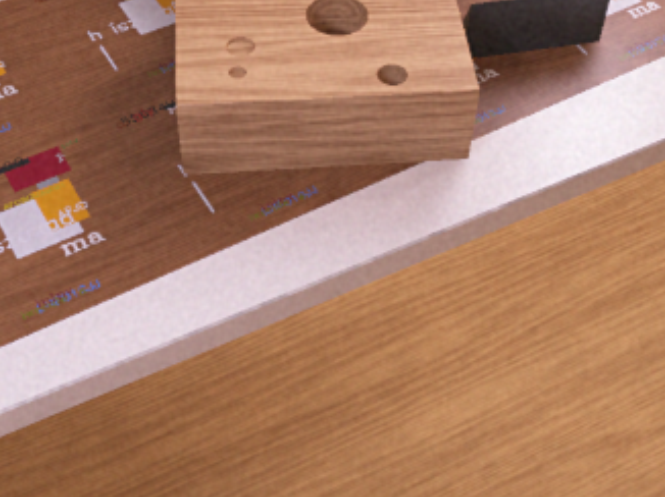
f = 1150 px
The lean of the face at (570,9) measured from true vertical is 0°.
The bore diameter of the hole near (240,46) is 0.022 m.
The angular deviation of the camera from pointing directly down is 38°.
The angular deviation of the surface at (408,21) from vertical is 90°.
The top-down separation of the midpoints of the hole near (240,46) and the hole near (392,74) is 0.116 m.
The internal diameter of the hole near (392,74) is 0.023 m.
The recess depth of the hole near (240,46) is 0.004 m.
